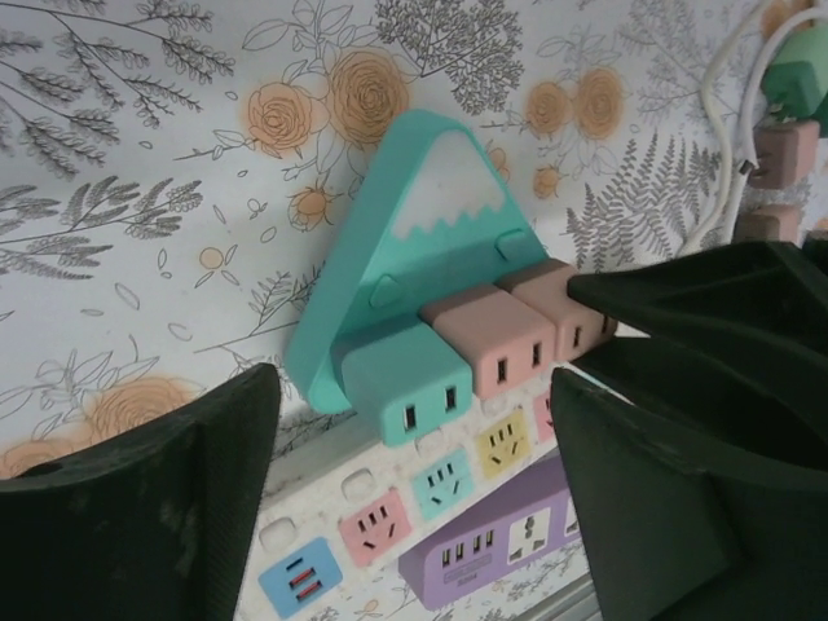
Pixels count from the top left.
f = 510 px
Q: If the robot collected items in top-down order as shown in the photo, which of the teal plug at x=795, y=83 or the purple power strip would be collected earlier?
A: the teal plug
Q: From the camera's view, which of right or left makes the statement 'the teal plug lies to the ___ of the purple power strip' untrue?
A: left
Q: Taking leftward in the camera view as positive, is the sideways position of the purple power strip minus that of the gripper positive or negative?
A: negative
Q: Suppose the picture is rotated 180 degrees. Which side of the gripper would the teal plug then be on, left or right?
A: left
